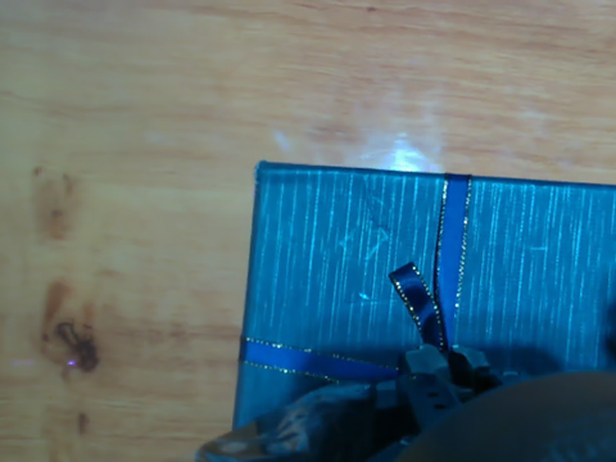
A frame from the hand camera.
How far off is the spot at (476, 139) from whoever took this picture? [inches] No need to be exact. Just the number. 14
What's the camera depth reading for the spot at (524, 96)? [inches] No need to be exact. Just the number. 14
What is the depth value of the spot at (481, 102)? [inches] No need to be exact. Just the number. 14
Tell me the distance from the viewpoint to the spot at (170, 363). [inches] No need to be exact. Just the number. 14
